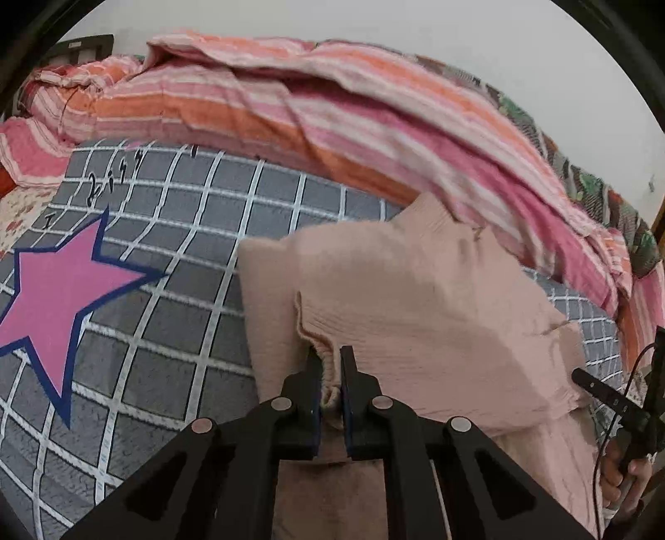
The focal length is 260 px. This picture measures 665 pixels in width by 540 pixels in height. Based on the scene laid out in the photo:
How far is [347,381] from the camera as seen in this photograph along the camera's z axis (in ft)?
0.29

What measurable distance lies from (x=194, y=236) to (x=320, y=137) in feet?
0.53

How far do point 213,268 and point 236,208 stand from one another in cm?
6.3

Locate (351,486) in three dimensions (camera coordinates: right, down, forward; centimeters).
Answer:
(1.0, 8.2, 8.3)

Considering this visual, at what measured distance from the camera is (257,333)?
0.419ft

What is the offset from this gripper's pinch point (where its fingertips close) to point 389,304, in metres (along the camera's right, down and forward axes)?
(0.041, -0.024, 0.039)

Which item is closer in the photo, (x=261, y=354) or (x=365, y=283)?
(x=261, y=354)

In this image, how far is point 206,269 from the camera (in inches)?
6.55

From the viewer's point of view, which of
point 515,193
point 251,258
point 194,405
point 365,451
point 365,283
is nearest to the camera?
point 365,451

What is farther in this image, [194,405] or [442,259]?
[442,259]

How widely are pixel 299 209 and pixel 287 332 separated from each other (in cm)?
12.6

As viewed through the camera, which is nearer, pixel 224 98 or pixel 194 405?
pixel 194 405

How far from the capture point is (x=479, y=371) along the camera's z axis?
0.15 meters

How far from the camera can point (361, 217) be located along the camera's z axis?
228mm

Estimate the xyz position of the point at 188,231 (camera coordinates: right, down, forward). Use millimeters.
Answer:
(-116, -48, 186)

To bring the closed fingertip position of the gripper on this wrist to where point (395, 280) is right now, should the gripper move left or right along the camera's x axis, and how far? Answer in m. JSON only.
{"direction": "right", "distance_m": 0.051}

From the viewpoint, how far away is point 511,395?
0.463 feet

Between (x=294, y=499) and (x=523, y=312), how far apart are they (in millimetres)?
288

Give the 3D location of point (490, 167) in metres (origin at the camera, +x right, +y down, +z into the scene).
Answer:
(0.193, -0.145, 0.236)

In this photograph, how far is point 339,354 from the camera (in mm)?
108

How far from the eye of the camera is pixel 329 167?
0.824 ft

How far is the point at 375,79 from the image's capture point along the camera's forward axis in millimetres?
198

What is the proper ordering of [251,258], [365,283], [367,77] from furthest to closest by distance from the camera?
[367,77], [365,283], [251,258]

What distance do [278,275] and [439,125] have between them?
235 millimetres

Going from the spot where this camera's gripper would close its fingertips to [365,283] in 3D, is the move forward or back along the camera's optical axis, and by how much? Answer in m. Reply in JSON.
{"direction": "forward", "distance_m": 0.045}

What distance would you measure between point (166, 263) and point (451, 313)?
0.22 metres

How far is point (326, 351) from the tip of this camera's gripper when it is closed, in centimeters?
2.3
